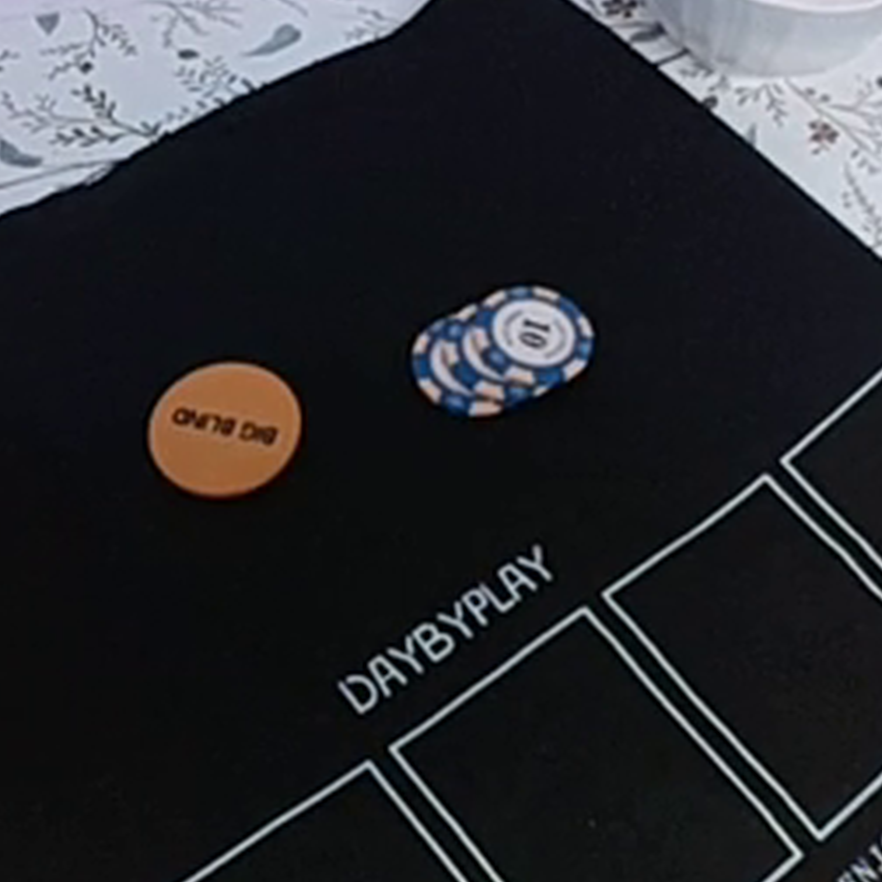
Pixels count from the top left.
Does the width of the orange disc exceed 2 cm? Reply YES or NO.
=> YES
